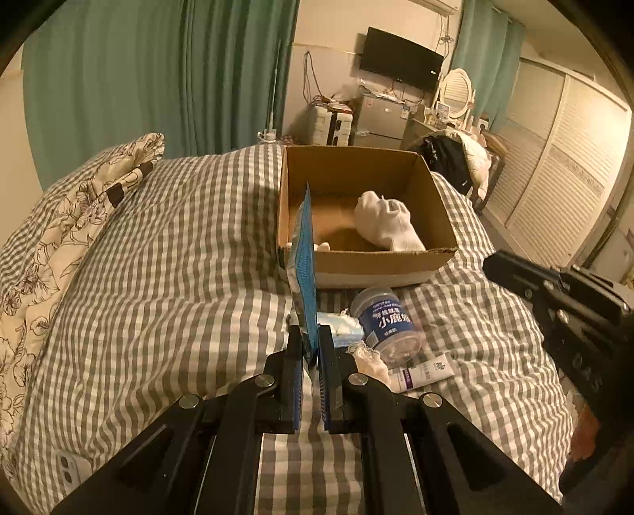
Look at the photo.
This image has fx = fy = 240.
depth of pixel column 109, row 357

22.2cm

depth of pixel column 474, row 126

169.4cm

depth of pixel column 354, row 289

34.6cm

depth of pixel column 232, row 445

4.7cm

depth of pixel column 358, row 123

152.7cm

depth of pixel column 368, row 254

25.0cm

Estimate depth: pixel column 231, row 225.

33.4cm

